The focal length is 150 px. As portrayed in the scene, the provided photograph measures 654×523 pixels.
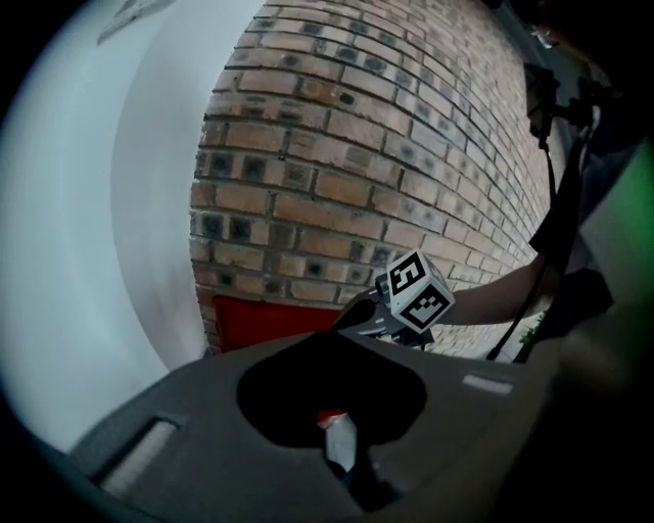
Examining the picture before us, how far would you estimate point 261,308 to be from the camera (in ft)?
1.17

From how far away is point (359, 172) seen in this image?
283 millimetres

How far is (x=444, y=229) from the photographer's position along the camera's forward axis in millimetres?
366

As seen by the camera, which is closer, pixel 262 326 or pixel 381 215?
pixel 381 215

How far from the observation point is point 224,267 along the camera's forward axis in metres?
0.31

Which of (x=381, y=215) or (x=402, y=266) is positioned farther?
(x=381, y=215)

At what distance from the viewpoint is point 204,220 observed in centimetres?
26.5

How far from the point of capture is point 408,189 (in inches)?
12.24

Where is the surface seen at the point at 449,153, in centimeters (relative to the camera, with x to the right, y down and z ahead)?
(31.0, -26.4, 28.9)

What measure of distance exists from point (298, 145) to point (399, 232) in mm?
285

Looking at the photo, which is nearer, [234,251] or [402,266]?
[402,266]

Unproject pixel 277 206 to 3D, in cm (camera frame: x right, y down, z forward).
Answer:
(-9.7, -9.7, 28.3)

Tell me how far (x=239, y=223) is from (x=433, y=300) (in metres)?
0.35

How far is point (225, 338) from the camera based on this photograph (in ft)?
1.23

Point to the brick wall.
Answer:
[358, 153]

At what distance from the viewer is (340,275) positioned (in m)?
0.36

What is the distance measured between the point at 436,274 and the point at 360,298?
0.457 ft

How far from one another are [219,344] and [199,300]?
0.18 m
